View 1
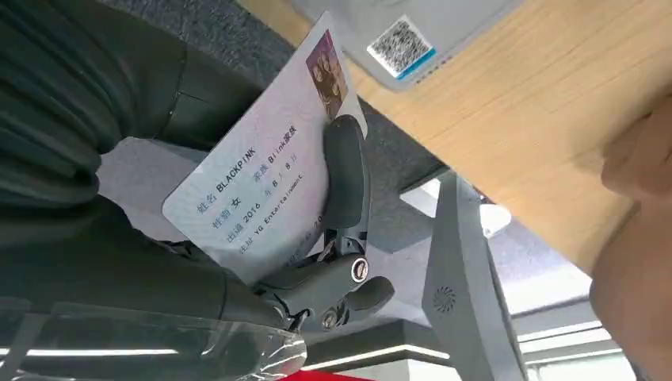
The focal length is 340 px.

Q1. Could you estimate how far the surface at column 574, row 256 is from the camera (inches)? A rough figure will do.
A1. ~16 inches.

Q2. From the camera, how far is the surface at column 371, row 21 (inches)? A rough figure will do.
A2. ~6 inches.

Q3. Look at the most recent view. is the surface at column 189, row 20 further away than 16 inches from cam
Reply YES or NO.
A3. YES.

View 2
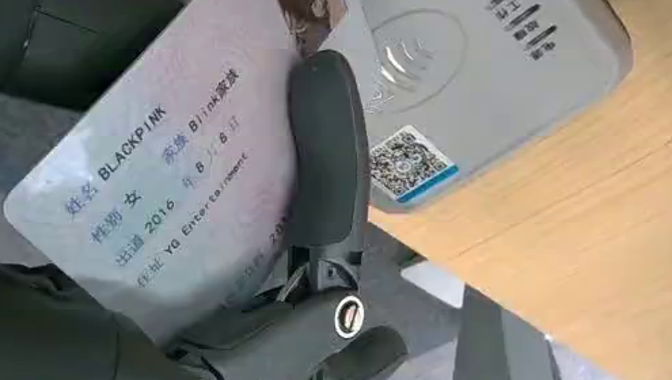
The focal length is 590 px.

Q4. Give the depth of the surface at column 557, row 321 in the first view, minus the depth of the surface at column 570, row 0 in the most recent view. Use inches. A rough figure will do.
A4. 105 inches.

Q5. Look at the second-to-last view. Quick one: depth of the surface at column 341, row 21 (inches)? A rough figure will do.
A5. ~6 inches.

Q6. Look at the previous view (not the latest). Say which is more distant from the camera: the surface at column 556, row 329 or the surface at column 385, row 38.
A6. The surface at column 556, row 329.

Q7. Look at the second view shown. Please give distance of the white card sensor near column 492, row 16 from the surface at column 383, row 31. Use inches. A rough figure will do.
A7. ~1 inch.

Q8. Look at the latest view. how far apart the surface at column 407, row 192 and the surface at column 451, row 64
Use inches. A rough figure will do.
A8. ~2 inches.

